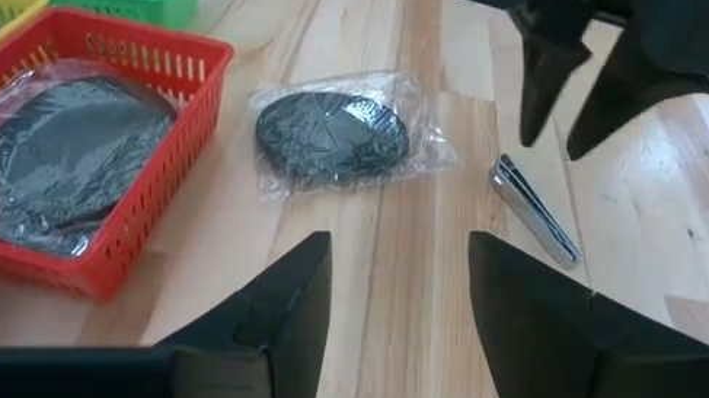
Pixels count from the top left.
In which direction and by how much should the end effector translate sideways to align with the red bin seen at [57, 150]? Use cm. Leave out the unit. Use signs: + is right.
-16.3

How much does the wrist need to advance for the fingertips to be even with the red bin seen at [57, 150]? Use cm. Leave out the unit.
12.5

